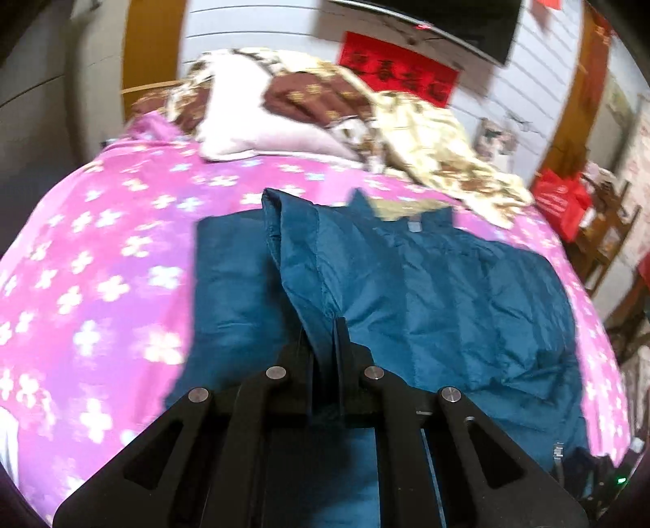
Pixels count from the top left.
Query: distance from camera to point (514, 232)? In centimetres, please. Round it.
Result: 56 cm or so.
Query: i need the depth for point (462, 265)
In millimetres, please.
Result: About 244 mm from the camera.
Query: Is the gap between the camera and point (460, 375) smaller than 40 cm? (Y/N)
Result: Y
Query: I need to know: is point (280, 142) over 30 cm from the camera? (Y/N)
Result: Y
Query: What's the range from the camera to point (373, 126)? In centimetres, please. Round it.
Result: I'd say 55 cm.
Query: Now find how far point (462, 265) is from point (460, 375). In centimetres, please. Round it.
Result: Roughly 12 cm.
